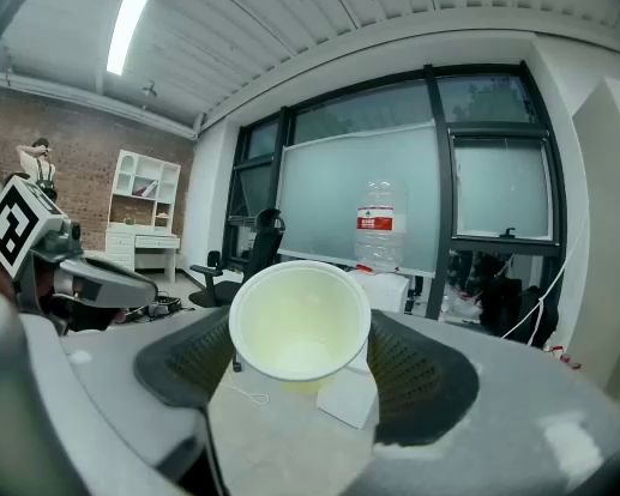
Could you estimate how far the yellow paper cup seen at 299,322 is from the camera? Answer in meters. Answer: 0.1 m
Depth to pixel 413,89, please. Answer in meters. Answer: 1.1 m
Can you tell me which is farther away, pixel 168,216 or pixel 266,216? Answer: pixel 168,216
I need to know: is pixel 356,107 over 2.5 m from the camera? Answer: nope
